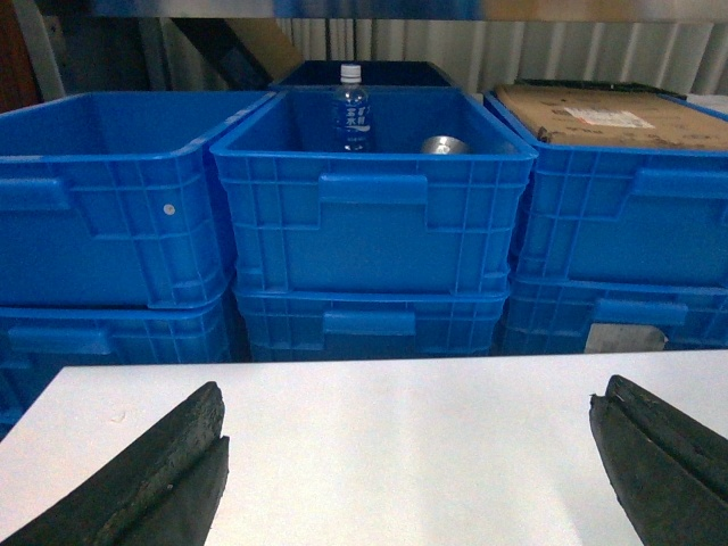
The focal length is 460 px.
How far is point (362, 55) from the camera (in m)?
1.767
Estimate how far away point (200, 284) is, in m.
0.466
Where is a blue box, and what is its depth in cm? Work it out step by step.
Pixel: (393, 221)
Edge pixels: (228, 192), (521, 192)
Apparent span = 521 - 228 = 293 px
Actual span ≈ 28.8 cm
Distance = focal length × actual span / apparent span = 460 × 28.8 / 293 = 45.2 cm
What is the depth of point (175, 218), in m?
0.429
